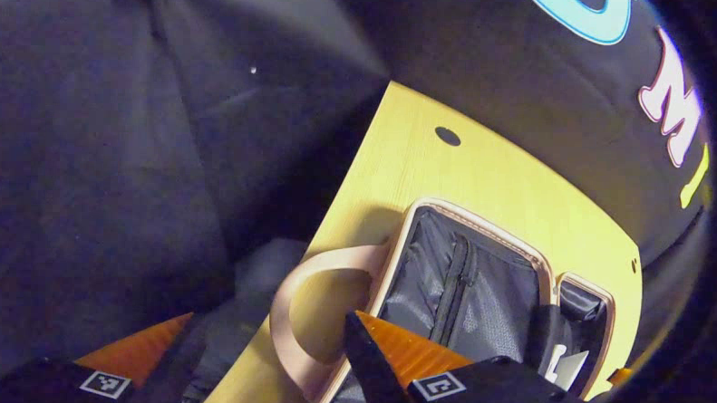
farther of point (x=150, y=369) and point (x=285, y=17) = point (x=285, y=17)
front-most of point (x=397, y=38), point (x=394, y=245) = point (x=394, y=245)
camera depth of point (x=441, y=67) (centimetres) = 46.8
depth at point (x=104, y=4) (centimetres) = 16.6
point (x=478, y=283) depth from viewpoint (centimetres) = 27.4
